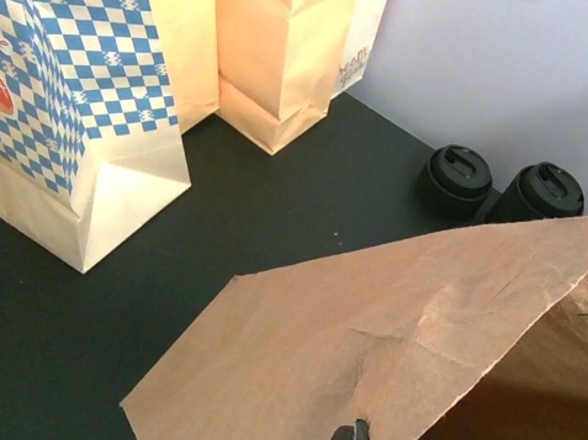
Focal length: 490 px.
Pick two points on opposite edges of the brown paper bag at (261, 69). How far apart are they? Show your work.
True size ≈ 13.6 cm
Edges: (220, 69), (337, 69)
Size in pixels = 337 − 220 = 117 px
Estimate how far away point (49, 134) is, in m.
0.337
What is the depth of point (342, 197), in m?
0.592
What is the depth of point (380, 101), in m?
0.740
